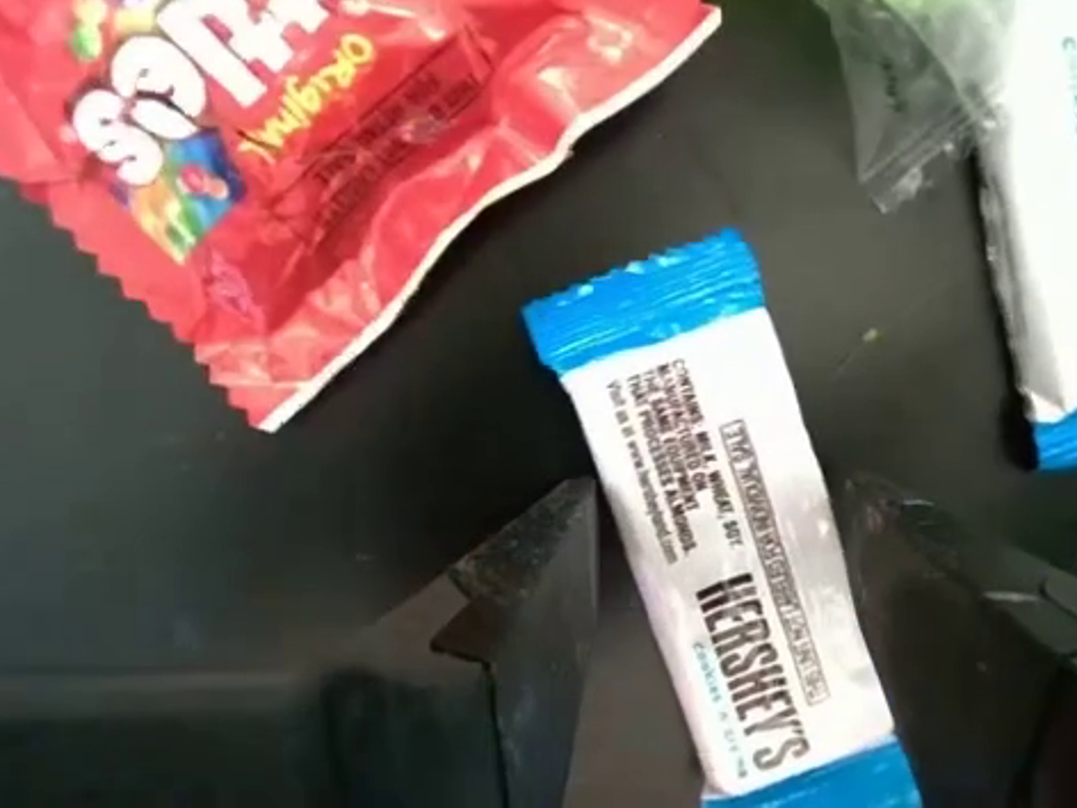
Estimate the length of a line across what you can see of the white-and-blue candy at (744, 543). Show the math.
Physical span ≈ 3.0 cm
Endpoints: (635, 579), (835, 514)
Span in pixels = √((835 − 635)² + (579 − 514)²) = 210 px
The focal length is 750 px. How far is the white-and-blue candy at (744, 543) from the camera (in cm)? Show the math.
Distance = focal length × physical span / span in pixels = 750 × 3.0 / 210 = 10.7 cm
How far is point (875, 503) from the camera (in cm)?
9.3
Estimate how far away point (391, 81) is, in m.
0.09
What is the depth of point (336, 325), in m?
0.10
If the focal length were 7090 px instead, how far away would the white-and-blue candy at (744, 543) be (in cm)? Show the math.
Distance = focal length × physical span / span in pixels = 7090 × 3.0 / 210 = 101.3 cm
